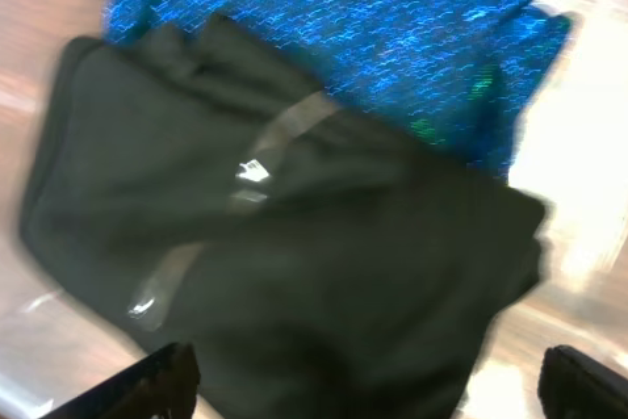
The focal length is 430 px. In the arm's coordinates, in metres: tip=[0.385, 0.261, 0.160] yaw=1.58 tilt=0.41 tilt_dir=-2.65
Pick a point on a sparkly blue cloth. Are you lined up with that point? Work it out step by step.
Sparkly blue cloth: at (428, 49)
Spot straight below the gripper: (411, 276)
Gap right in the picture ~ 0.006 m
Gap up in the picture ~ 0.101 m
Picture right, in the arm's axes = (cos(yaw), sin(yaw)) = (cos(1.58), sin(1.58)) = (-0.009, 1.000)
Picture up, in the arm's axes = (-sin(yaw), cos(yaw)) = (-1.000, -0.009)
Move = gap right * picture right + gap up * picture up = 0.006 * (-0.009, 1.000) + 0.101 * (-1.000, -0.009) = (-0.101, 0.005) m
Target = tip + move = (0.385, 0.261) + (-0.101, 0.005) = (0.284, 0.266) m
Distance to move = sqrt((-0.101)**2 + 0.005**2) = 0.101 m
Lined up (within 0.02 m)? 0.101 >= 0.02, so no
